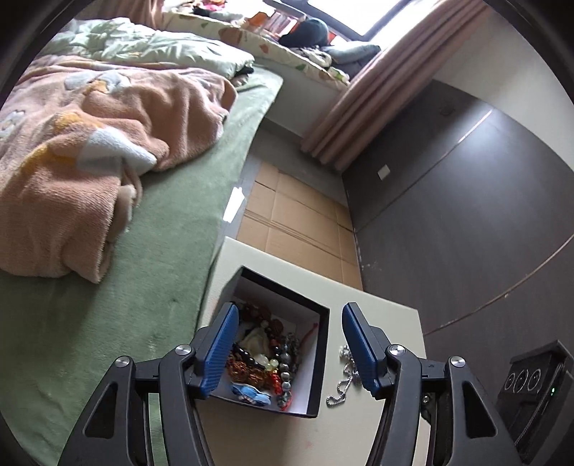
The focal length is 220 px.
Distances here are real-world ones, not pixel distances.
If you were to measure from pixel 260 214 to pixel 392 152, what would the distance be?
3.236 ft

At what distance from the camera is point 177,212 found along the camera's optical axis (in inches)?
9.93

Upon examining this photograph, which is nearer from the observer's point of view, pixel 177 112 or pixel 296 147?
pixel 177 112

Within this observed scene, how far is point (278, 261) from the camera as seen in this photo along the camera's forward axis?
303 millimetres

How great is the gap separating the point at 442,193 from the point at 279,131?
4.057 ft

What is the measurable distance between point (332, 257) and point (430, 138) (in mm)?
925

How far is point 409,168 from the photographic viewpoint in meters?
1.077

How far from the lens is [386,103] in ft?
3.886

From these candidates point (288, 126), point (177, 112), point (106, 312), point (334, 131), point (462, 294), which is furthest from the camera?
point (288, 126)

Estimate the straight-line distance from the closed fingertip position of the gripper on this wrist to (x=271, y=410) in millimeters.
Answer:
89

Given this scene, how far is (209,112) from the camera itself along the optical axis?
12.30 inches

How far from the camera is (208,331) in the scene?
0.290 ft

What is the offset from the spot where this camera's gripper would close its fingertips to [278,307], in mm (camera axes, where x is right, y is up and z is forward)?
(-10, -28, 101)

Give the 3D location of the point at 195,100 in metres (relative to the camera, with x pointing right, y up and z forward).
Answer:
(-0.157, 0.250, 0.286)

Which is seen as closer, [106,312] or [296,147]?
[106,312]

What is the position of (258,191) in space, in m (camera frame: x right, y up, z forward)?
(-0.155, 0.294, 1.085)

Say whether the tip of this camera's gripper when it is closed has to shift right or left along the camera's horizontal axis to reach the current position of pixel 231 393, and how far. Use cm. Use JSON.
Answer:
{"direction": "left", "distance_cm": 4.9}

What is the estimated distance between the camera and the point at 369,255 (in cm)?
116.0

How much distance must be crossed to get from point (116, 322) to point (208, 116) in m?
0.337

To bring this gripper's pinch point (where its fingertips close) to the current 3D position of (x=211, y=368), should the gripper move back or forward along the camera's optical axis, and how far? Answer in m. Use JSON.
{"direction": "back", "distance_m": 0.058}

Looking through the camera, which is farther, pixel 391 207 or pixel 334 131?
pixel 334 131

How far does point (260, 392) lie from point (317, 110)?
169.2cm

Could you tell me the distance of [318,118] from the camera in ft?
4.610

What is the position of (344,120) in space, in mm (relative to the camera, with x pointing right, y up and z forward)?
(378, 876, 1282)

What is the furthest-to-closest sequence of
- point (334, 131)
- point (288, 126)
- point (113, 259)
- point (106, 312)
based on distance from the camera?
point (288, 126), point (334, 131), point (113, 259), point (106, 312)

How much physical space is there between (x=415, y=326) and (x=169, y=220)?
0.491 m

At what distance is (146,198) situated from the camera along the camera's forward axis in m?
0.232
